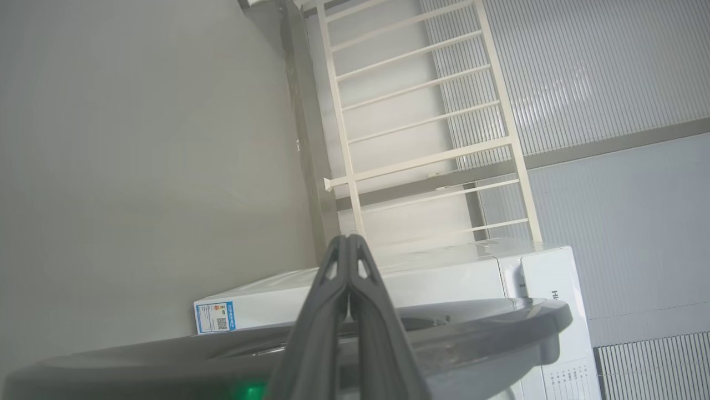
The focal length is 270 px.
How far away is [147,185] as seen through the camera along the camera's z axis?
584 mm

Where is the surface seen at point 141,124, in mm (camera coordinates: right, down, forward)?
(-484, -162, 600)

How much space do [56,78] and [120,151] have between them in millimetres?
158

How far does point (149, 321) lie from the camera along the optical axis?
1.705 ft

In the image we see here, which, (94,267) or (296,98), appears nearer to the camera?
(94,267)

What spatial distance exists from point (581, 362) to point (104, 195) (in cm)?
87.2

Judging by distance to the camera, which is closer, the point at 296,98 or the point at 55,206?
the point at 55,206

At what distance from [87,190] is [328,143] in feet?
3.508

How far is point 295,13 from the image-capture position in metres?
1.461

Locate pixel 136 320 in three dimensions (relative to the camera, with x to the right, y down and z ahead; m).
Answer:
(-0.413, 0.237, 0.498)

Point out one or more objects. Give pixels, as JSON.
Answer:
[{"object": "white railing", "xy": [421, 139]}]

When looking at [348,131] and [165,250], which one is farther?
[348,131]

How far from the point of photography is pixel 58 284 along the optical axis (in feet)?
1.307

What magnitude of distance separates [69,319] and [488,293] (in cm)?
66.8

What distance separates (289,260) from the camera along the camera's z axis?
105.4 centimetres

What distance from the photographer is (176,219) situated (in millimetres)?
633

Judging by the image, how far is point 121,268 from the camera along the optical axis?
19.46 inches

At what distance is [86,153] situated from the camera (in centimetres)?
47.9
